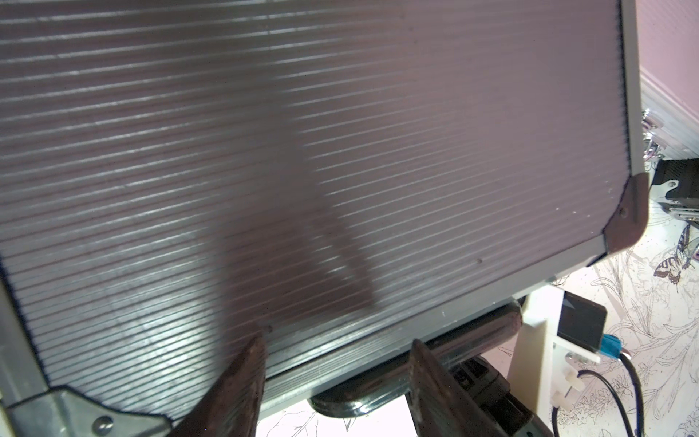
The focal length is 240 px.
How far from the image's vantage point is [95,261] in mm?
80

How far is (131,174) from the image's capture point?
80mm

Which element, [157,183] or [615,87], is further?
[615,87]

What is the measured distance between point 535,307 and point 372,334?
0.449 feet

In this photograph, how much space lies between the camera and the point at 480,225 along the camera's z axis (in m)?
0.12

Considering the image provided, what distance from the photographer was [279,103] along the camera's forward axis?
0.294 ft

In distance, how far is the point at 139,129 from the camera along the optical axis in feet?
0.26

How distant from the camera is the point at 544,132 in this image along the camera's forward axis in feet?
0.41

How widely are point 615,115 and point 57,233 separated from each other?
0.26m

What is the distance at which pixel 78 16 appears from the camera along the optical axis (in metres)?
0.07

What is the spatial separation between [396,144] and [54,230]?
12.0 cm

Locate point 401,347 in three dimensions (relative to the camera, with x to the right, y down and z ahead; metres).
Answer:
(0.031, 0.062, 0.120)

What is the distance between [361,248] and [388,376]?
0.199 ft

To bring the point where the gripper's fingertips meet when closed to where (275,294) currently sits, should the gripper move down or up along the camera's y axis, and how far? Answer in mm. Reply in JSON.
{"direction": "up", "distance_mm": 20}

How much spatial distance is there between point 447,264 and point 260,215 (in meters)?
0.09

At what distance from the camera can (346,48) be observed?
0.09 metres

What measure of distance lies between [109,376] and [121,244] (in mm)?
46

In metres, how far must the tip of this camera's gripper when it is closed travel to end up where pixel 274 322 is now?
0.03

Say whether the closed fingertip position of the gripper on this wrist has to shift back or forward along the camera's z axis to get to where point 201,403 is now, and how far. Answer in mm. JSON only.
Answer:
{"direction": "back", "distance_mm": 31}

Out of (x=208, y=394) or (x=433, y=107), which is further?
(x=433, y=107)

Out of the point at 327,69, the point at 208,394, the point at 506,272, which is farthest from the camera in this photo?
the point at 506,272

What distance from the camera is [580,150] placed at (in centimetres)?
13.4

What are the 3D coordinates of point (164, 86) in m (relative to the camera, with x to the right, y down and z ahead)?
(-0.057, -0.039, 0.079)

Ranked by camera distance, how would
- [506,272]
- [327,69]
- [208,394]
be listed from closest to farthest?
[208,394] → [327,69] → [506,272]

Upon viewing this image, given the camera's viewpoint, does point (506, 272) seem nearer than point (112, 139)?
No

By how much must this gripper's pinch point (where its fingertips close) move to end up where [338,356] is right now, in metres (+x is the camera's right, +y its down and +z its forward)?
(0.000, 0.010, 0.016)

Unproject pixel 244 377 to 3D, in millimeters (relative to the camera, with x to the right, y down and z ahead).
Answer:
(-29, 46, 74)
